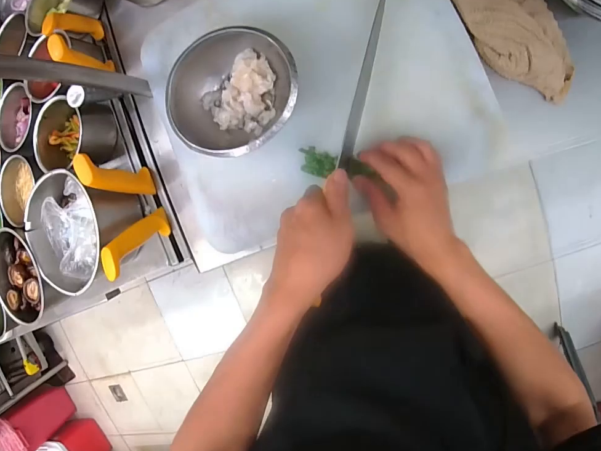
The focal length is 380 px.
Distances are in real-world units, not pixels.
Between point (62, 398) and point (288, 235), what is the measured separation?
2.198m

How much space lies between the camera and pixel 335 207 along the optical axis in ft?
1.153

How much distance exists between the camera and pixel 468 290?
13.62 inches

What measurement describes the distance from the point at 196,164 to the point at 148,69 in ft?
0.530

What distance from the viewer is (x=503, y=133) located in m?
0.381

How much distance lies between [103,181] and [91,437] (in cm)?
206.7

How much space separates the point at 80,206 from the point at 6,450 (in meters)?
1.997

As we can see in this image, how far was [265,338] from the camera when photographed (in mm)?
322

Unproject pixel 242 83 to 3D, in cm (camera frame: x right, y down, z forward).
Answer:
(-6.5, -16.6, 41.5)

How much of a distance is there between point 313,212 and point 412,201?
0.103 metres

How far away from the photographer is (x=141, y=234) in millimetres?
486

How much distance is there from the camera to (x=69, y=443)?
1.659 metres

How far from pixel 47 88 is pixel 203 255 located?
36.6 cm

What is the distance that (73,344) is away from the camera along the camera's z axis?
1.751 metres

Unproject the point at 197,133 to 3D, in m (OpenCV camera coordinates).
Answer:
(-0.126, -0.117, 0.449)

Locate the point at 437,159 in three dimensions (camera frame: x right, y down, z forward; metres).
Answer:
(0.143, -0.073, 0.377)

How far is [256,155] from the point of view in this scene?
0.465 meters

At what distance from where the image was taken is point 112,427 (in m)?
1.835
